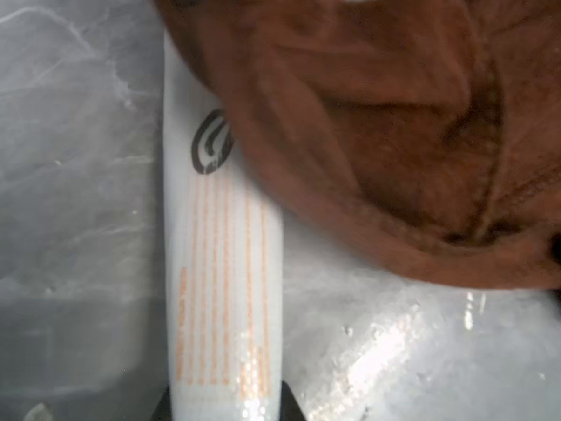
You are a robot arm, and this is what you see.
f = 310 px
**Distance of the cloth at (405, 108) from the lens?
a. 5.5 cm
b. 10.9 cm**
b.

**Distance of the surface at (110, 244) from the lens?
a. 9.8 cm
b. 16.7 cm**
a.

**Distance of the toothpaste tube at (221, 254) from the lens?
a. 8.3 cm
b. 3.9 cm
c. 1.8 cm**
a.

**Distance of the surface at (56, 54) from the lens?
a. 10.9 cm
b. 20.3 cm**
a.

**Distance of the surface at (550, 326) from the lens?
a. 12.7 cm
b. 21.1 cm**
a.

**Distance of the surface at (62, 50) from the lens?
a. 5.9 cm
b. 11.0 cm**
b.

